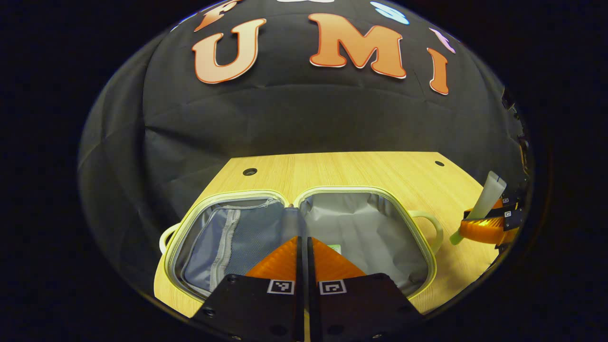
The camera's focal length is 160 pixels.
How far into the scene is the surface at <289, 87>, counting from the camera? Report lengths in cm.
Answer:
44.7
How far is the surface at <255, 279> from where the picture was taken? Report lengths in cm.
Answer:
6.7
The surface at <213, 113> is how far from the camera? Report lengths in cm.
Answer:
48.9
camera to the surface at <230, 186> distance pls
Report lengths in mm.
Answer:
482
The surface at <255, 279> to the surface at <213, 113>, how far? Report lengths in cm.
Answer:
63.7
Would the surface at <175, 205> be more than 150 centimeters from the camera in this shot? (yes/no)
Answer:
no
